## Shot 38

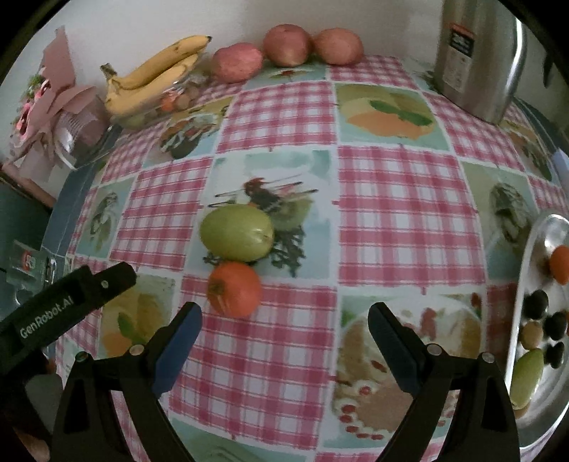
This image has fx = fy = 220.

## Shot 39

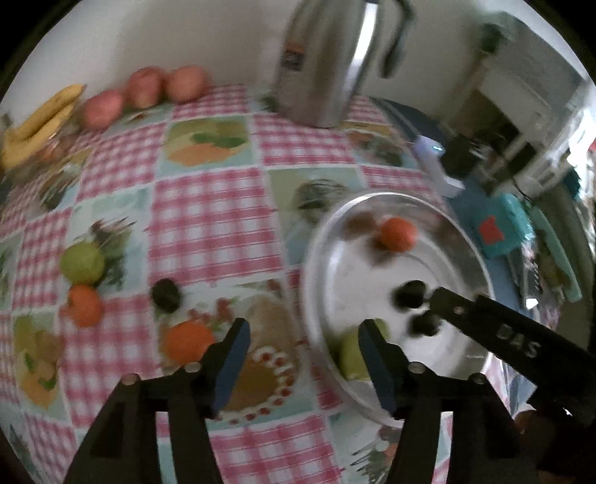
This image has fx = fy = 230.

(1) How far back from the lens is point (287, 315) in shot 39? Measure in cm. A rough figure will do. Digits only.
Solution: 18
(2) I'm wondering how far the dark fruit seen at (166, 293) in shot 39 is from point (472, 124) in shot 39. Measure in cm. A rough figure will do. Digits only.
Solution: 78
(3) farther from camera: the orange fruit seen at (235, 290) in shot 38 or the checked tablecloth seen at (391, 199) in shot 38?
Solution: checked tablecloth
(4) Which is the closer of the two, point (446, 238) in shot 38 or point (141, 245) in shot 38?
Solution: point (446, 238) in shot 38
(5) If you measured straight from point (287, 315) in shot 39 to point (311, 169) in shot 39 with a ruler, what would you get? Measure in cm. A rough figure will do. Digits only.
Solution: 17
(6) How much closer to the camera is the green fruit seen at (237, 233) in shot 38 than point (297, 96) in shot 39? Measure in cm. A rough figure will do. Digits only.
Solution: 12
